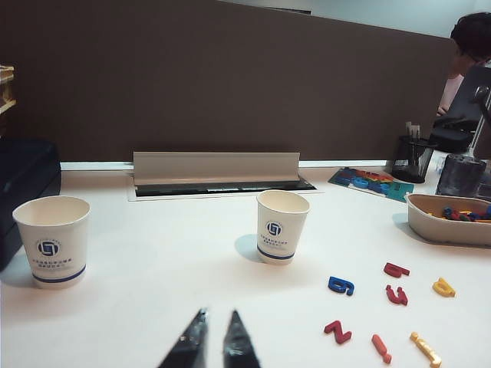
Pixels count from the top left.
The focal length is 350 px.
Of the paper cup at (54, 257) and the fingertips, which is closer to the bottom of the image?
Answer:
The fingertips are nearer the bottom of the image than the paper cup at (54, 257).
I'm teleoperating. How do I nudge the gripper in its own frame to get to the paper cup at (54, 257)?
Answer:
The TCP reaches the paper cup at (54, 257) after a tool-frame translation of 0.200 metres to the left, 0.164 metres down and 0.217 metres forward.
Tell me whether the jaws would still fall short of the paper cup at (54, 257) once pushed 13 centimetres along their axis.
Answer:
Yes
